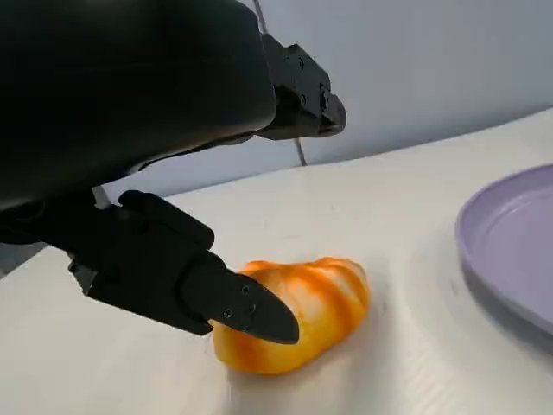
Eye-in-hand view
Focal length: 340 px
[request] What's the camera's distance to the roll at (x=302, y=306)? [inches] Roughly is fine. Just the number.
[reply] 8
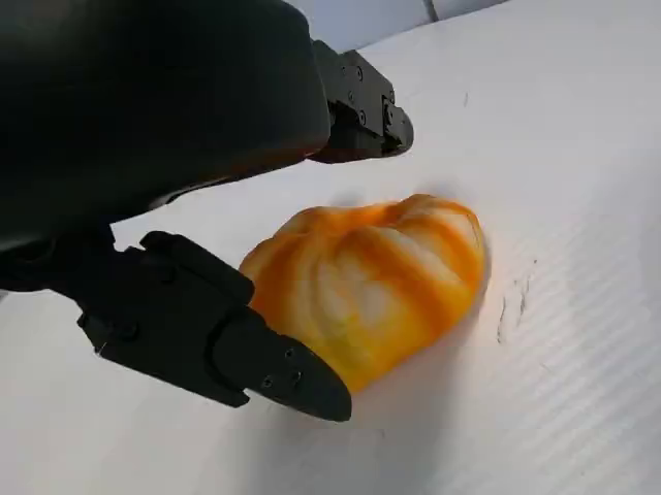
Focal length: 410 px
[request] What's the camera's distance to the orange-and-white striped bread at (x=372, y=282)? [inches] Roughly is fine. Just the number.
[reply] 5
